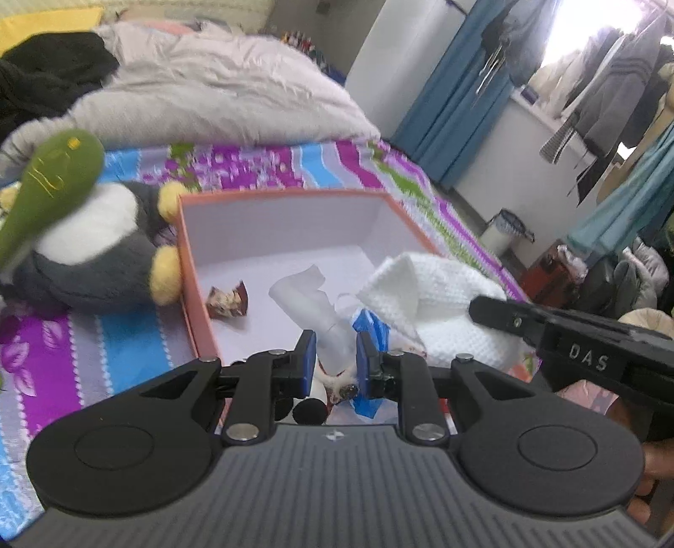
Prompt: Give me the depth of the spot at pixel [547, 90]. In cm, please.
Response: 108.4 cm.

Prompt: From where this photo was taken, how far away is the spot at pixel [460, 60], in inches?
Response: 69.8 in.

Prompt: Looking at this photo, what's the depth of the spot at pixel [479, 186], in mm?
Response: 2123 mm.

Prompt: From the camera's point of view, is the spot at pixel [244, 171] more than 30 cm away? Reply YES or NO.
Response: YES.

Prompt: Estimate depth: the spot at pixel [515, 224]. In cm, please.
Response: 184.1 cm.

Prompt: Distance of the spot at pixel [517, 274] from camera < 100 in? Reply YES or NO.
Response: YES.

